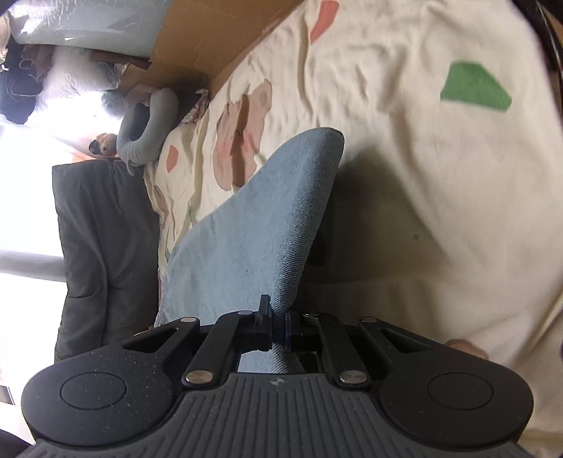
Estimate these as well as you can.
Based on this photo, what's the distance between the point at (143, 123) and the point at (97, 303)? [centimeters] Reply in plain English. The distance of the point at (143, 123) from the point at (97, 303) is about 63.9 centimeters.
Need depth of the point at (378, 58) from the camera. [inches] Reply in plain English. The distance between the lens and the point at (378, 58) is 7.5 inches.
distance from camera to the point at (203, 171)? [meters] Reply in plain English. The camera is separated from the point at (203, 171) by 0.537 meters.
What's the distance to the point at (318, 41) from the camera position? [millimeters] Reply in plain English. In this image, the depth of the point at (318, 41) is roughly 263 millimeters.
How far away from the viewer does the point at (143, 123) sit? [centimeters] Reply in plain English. The point at (143, 123) is at a depth of 70.8 centimeters.
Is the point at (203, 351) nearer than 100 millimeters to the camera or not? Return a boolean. True
